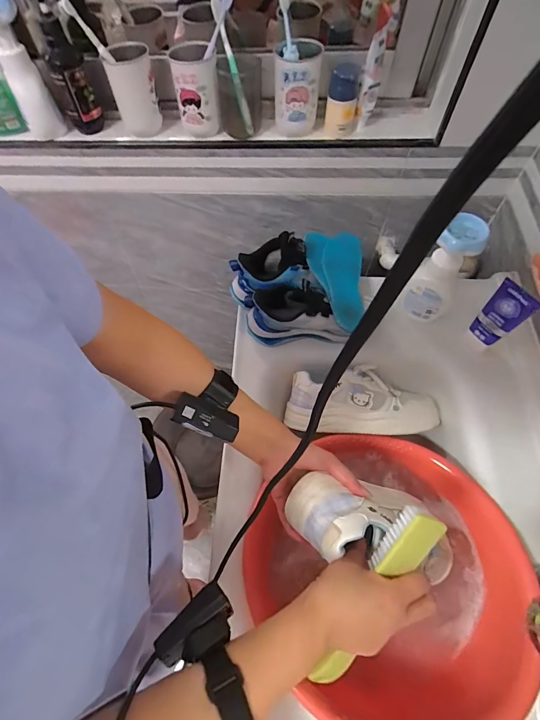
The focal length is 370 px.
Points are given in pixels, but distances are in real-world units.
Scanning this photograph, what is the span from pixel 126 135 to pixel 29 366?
25.10 inches

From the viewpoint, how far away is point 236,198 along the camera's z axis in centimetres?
76.9

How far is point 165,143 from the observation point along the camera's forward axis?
2.242 ft

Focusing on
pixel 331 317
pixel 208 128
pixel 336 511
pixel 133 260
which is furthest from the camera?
pixel 133 260

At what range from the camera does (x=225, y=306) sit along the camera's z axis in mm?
1076

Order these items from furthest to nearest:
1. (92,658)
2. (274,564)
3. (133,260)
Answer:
(133,260) > (274,564) > (92,658)

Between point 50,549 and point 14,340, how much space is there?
0.133 meters

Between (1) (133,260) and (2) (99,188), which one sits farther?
(1) (133,260)

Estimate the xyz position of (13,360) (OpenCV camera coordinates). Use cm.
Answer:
(-15.8, 0.0, 21.6)

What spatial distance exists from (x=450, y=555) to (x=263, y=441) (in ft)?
1.008

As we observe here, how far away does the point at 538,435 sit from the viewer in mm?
586

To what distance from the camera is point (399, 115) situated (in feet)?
2.309

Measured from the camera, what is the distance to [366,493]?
432mm

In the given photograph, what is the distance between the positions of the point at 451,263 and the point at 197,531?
3.439ft

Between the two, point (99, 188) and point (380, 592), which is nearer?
point (380, 592)

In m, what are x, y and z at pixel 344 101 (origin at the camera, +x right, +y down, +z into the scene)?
(0.122, -0.434, 0.631)

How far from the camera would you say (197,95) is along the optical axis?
606 millimetres

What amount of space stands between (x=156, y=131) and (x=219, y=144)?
0.122 metres

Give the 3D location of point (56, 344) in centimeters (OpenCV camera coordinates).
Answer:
(-15.5, -1.1, 25.7)

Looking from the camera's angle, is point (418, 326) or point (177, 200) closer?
point (418, 326)

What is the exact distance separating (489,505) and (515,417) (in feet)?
0.530

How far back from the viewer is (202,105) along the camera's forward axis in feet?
2.052

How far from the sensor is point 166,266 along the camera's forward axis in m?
0.957
